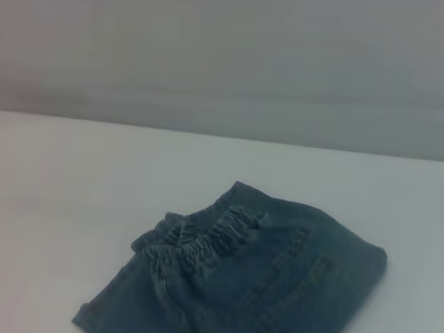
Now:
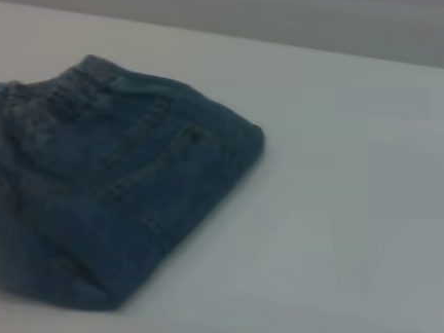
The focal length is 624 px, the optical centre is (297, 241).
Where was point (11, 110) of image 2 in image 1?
[183, 248]
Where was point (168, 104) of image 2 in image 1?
[305, 236]
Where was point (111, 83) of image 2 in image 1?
[259, 221]
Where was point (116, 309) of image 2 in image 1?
out of view
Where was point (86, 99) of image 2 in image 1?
[240, 235]
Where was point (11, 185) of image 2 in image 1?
[188, 316]
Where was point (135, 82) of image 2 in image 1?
[277, 217]
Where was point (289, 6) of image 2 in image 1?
[404, 121]
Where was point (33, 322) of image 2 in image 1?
out of view
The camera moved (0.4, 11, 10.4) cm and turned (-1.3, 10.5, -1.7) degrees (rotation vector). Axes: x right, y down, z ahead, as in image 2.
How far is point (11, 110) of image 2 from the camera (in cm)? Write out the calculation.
Same point in image 1: (183, 248)
Lens distortion: small
Without the rotation = (183, 248) rotated by (1.3, -10.5, 1.7) degrees = (59, 228)
Shift in y = 228 - 110 = 118 px
Pixels from centre = 228 - 241 = -13 px
Depth = (focal length * move down - pixels from centre * move ahead) / shift = (624 * 11 - (-13) * 10.4) / 118 = (6864 - (-135.2)) / 118 = 6999.2 / 118 = 59.3 cm
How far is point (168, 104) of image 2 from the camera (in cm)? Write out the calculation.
Same point in image 1: (305, 236)
Lens distortion: small
Without the rotation = (305, 236) rotated by (1.3, -10.5, 1.7) degrees = (190, 220)
Shift in y = 220 - 104 = 116 px
Pixels from centre = 220 - 241 = -21 px
Depth = (focal length * move down - pixels from centre * move ahead) / shift = (624 * 11 - (-21) * 10.4) / 116 = (6864 - (-218.4)) / 116 = 7082.4 / 116 = 61.1 cm
